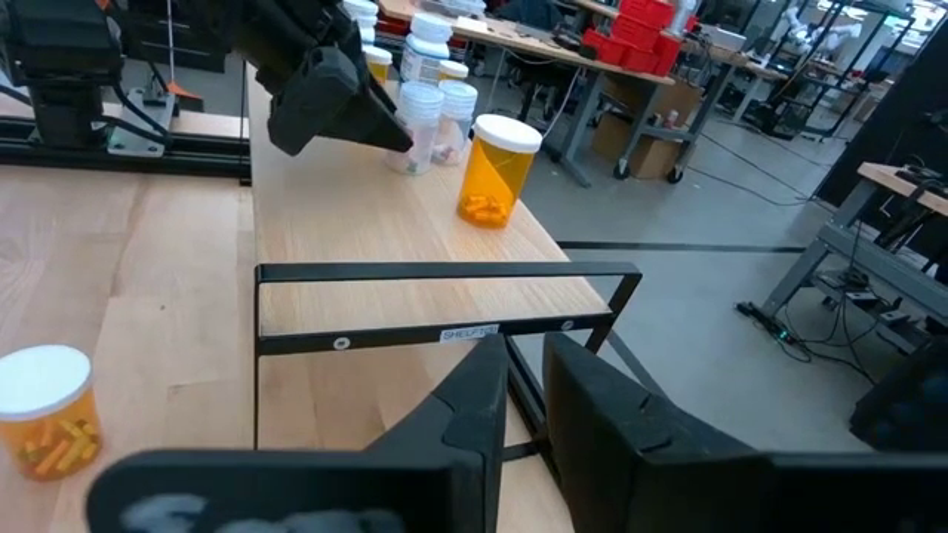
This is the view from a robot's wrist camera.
Quick one: tapping the white cap located at (45,370) to move it nearer the bottle located at (425,43). right or left side, as seen in the image? Left.
Sweeping sideways from the photo's centre, which direction gets you to the white cap located at (45,370) before you hit the edge, left or right? Left.
Which statement about distance from the camera is true: the white cap located at (45,370) is nearer or the bottle located at (425,43) is nearer? The white cap is nearer.
A robot reported the white cap located at (45,370) as the less distant object compared with the bottle located at (425,43). Was that report accurate? Yes.
In a Cartesian frame with y pointing up over the image, would subtracting the y of the bottle located at (425,43) from the y of the white cap located at (45,370) give a negative or positive number? Negative.
